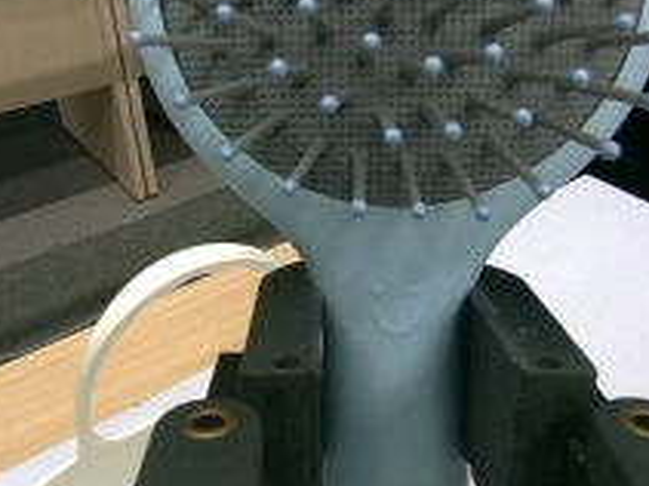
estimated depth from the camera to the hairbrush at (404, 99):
0.081 m.
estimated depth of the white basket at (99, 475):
0.214 m.
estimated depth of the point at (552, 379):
0.073 m.
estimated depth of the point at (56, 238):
1.661 m.
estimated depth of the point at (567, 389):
0.073 m.
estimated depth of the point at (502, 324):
0.083 m.
